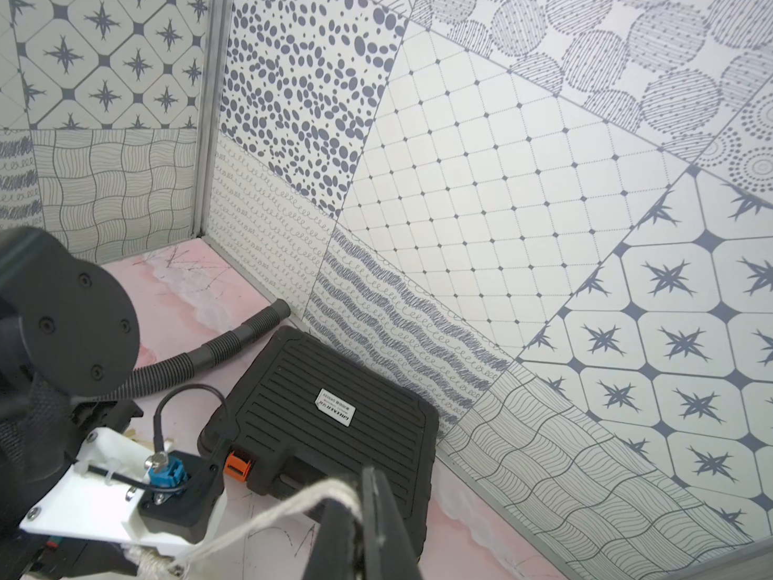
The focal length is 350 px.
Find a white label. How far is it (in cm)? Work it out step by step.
Location: (331, 406)
Opposite edges: (317, 397), (352, 417)
Apparent span = √((352 - 317)² + (417 - 397)²) = 40 px
Physical span ≈ 7.1 cm
Distance = focal length · physical span / apparent span = 350 · 7.1 / 40 = 62.1 cm
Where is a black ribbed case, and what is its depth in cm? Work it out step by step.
Location: (300, 447)
Opposite edges: (234, 387), (429, 495)
Apparent span = √((429 - 234)² + (495 - 387)²) = 223 px
Physical span ≈ 36.1 cm
Distance = focal length · physical span / apparent span = 350 · 36.1 / 223 = 56.7 cm
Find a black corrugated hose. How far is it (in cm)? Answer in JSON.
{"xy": [163, 375], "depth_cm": 59.5}
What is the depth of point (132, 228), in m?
0.84
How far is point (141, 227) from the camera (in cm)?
85.4
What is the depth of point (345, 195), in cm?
69.2
